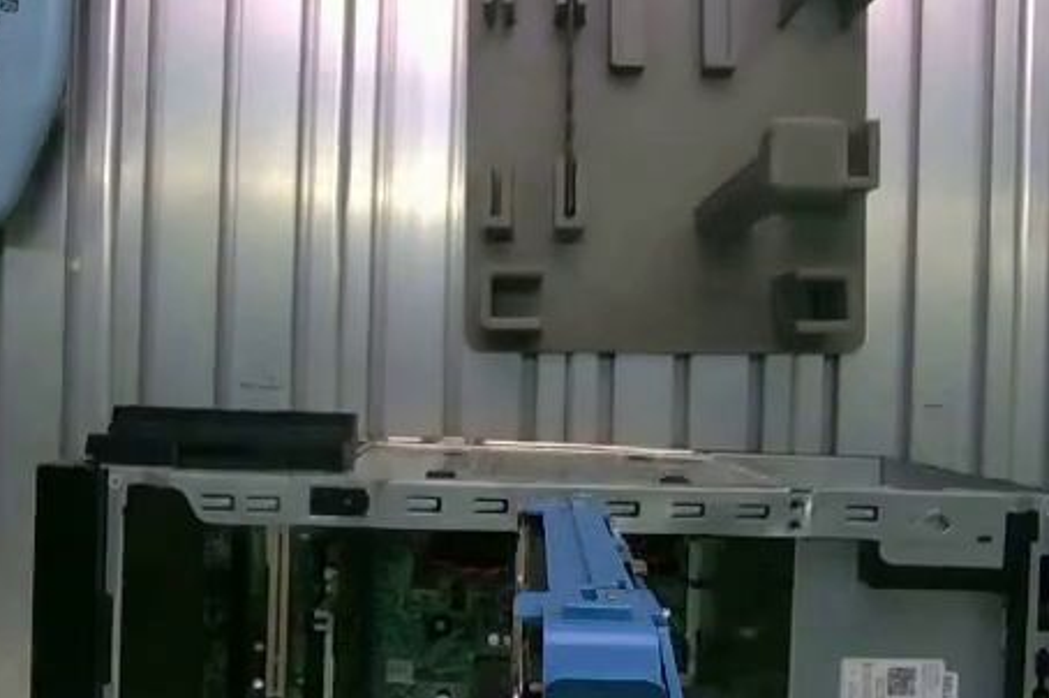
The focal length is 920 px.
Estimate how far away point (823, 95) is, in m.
0.479
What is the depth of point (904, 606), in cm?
32.5
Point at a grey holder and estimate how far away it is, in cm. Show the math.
Pixel: (671, 160)
Opposite edges: (467, 139), (876, 139)
Apparent size = 876 - 467 = 409 px
Real size ≈ 20.3 cm
Distance from the camera = focal length · real size / apparent size = 920 · 20.3 / 409 = 45.7 cm
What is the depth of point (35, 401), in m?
0.477
